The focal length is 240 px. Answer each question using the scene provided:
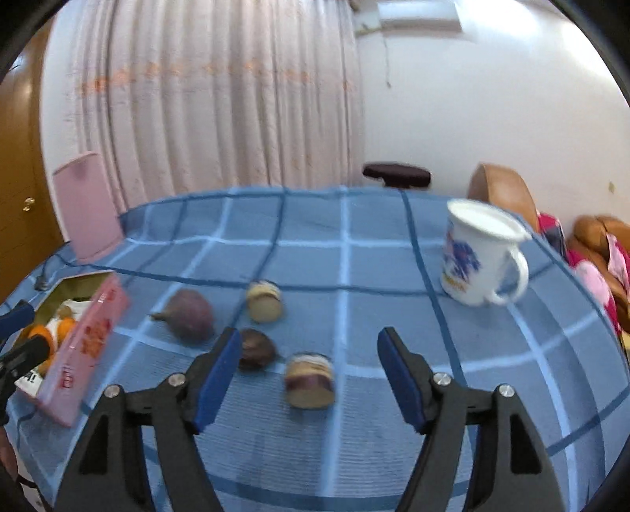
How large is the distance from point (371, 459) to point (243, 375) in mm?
117

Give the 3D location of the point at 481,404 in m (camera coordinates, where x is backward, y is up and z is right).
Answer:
(-0.058, -0.047, 0.061)

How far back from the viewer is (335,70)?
1591 mm

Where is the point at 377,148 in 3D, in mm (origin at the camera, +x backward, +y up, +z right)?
(-2235, 1279, 729)

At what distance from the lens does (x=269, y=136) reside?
4.472ft

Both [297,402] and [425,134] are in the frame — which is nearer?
[297,402]

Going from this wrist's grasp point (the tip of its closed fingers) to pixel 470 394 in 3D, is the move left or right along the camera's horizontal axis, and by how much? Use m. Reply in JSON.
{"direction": "right", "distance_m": 0.058}

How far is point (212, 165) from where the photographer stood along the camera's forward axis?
1.171 meters

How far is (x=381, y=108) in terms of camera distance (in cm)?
197.8

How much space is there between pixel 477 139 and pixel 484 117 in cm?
23.8

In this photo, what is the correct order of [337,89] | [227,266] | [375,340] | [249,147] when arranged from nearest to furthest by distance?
[375,340], [227,266], [249,147], [337,89]

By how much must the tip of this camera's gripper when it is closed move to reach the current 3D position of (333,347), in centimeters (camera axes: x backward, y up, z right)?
(-6.4, -2.9, 2.1)

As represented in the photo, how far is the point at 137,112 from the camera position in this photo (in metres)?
0.737

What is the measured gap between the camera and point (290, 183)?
1692 millimetres

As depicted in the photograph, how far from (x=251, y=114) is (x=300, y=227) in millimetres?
1212

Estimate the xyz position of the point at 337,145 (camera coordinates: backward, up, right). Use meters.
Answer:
(-1.991, 1.134, 0.273)

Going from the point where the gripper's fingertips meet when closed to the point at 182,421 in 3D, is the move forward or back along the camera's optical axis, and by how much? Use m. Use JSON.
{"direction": "back", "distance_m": 0.077}

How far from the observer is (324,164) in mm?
1957

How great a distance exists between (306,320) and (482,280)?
0.618 ft

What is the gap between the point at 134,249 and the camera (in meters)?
0.387

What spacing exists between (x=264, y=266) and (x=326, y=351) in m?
0.154

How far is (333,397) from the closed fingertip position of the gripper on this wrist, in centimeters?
5.1

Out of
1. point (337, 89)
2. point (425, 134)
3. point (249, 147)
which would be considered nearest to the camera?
point (249, 147)

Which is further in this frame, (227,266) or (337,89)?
(337,89)

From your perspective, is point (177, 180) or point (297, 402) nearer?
point (297, 402)

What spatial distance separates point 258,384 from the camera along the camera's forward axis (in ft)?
0.554

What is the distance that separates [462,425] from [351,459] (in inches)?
3.96
